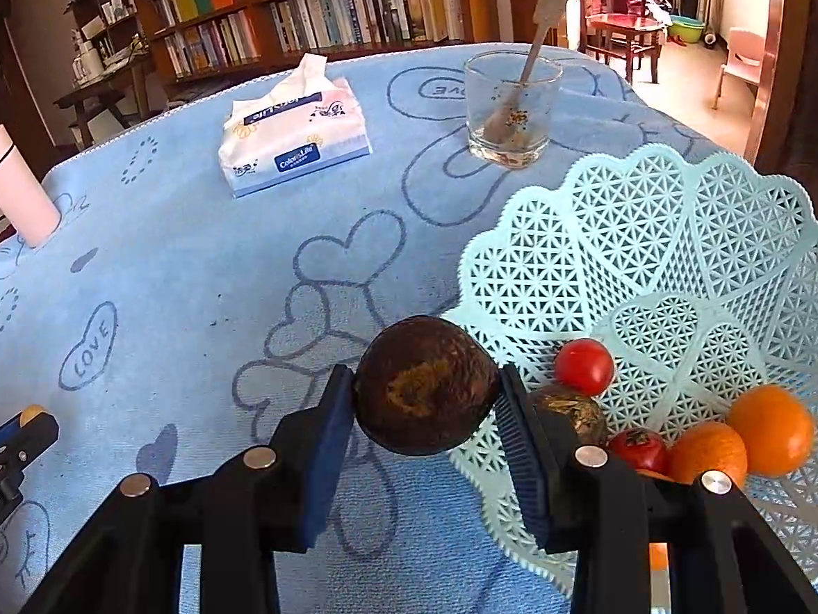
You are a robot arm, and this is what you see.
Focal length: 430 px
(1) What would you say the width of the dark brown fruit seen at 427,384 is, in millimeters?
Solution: Approximately 37 millimeters
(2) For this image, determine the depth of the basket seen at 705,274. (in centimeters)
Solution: Approximately 19.4 centimeters
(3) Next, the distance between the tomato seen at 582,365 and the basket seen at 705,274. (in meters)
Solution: Approximately 0.096 meters
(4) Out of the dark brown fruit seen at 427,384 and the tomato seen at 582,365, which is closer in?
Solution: The dark brown fruit
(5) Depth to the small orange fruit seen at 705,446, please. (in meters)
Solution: Approximately 0.121 meters
